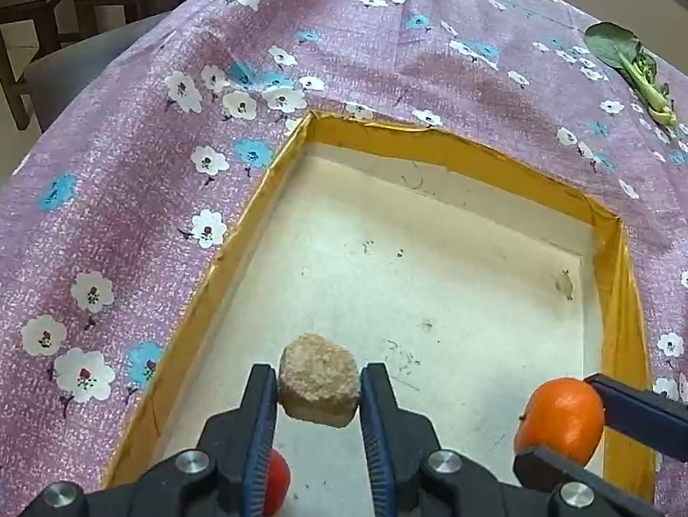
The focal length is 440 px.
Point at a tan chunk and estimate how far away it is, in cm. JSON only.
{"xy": [319, 378], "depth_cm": 11.4}
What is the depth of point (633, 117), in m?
0.36
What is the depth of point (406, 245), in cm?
22.0
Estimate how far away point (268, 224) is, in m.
0.21
